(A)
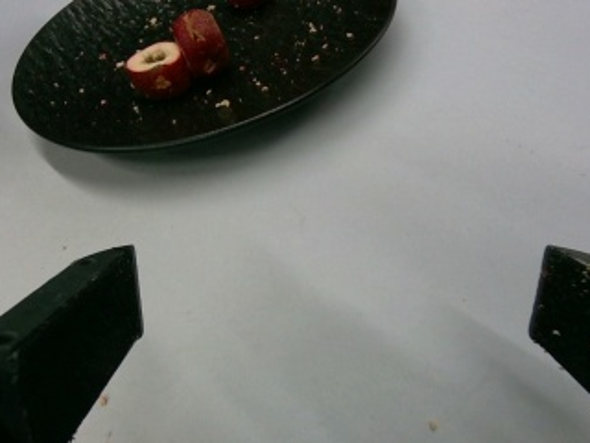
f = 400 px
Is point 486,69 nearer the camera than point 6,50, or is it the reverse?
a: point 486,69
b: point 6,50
a: point 486,69

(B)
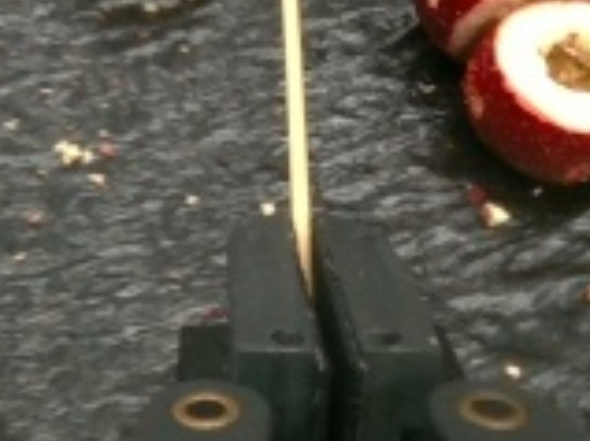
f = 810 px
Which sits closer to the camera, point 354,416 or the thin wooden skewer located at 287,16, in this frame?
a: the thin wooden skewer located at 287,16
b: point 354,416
b: point 354,416

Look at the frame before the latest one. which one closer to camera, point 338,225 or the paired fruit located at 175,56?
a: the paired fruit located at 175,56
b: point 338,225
b: point 338,225

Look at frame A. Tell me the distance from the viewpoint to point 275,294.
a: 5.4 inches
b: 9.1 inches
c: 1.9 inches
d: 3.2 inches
a: 5.4 inches

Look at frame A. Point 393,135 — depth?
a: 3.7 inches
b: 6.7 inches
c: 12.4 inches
b: 6.7 inches

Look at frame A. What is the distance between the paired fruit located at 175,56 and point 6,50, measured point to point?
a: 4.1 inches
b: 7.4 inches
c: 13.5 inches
b: 7.4 inches

